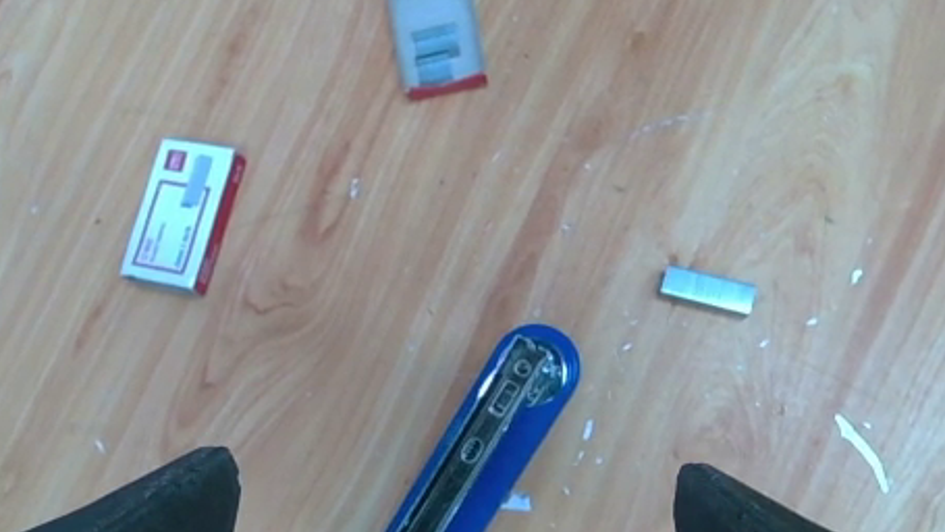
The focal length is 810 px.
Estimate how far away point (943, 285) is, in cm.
32.2
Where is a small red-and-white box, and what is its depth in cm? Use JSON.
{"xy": [183, 219], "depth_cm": 37.1}
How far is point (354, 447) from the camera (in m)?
0.351
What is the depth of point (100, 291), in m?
0.385
